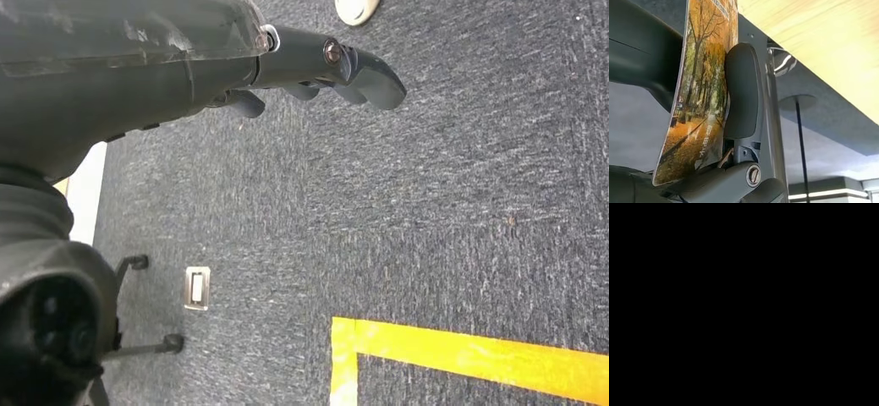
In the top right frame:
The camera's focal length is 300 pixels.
[request] What depth does the camera see the surface at x=748, y=35 at?
[reply] 54.5 inches
[request] What's the camera depth reading for the surface at x=814, y=23?
[reply] 11.2 inches
[request] I want to know how far the surface at x=866, y=56 is from the surface at x=833, y=78.
[reply] 2.0 inches
